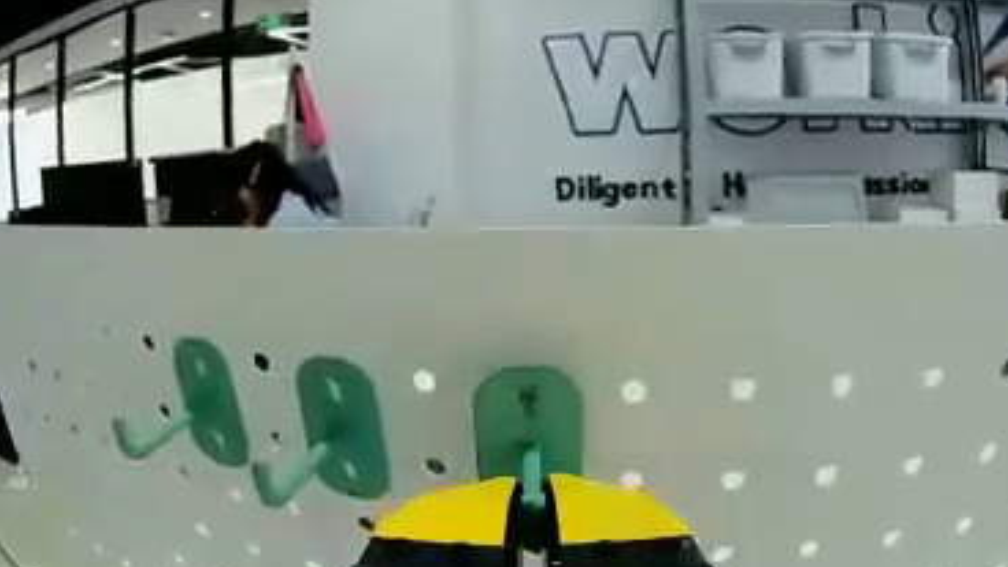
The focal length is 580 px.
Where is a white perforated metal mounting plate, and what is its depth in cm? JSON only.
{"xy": [825, 436], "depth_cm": 12.1}
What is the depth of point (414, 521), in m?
0.09
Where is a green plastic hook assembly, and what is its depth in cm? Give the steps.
Pixel: (530, 423)
Endpoints: (477, 439), (582, 439)
Size in pixels = 582 - 477 = 105 px
Real size ≈ 2.5 cm
Distance from the camera = focal length * real size / size in pixels = 580 * 2.5 / 105 = 13.8 cm
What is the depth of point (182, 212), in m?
3.24
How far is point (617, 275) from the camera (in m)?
0.13
